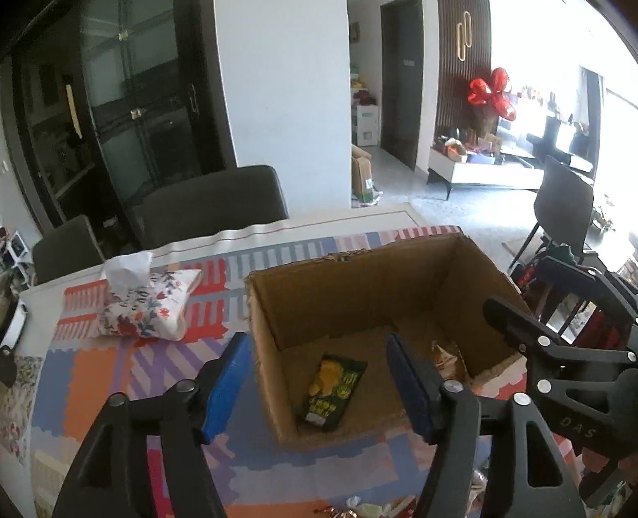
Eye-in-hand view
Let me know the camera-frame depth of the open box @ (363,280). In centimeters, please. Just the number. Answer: 25.8
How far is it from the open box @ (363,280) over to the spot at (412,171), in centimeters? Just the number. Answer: 269.3
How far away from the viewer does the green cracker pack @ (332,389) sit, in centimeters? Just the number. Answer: 26.1
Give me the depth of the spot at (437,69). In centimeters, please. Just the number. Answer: 160.7
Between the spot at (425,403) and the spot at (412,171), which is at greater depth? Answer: spot at (412,171)
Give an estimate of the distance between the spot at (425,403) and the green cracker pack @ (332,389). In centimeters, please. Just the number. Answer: 21.7
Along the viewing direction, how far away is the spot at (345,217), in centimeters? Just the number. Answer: 56.4
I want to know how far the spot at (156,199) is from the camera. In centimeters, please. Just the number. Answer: 53.0
